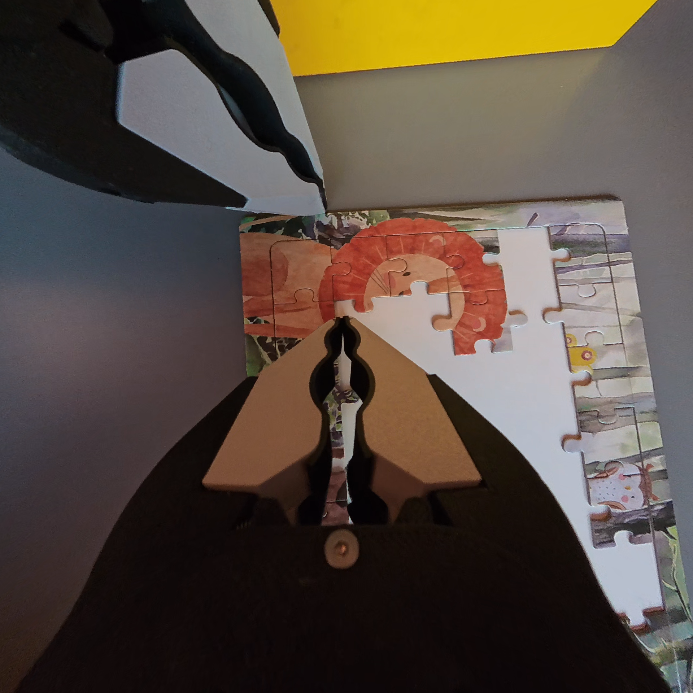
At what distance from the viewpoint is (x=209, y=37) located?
78 mm

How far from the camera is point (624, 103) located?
0.569ft

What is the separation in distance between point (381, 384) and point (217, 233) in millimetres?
126

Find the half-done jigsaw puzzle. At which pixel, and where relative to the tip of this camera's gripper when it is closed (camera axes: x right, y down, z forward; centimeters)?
(469,292), offset (6.9, -1.7, 0.7)

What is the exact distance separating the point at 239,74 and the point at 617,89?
22.3 centimetres

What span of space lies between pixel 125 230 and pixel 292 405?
0.15 meters

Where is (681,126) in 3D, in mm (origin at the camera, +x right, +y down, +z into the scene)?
(200, -131, 173)

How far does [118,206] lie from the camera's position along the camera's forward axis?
0.15 metres

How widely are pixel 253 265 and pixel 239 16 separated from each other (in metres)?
0.09

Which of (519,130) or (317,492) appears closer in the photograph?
(317,492)

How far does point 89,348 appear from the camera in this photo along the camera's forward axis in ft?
0.49

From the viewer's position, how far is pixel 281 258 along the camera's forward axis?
0.517 feet

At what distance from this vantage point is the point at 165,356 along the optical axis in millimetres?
151

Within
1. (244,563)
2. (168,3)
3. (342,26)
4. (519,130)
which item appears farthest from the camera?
(519,130)

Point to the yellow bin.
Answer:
(450, 30)

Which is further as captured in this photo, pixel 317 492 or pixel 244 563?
pixel 317 492

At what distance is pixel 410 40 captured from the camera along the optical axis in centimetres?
14.7

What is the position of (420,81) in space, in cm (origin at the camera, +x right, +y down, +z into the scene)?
(4.3, -15.4, 16.8)

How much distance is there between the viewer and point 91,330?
15.1 centimetres

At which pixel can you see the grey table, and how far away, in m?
[112,300], 0.153 m
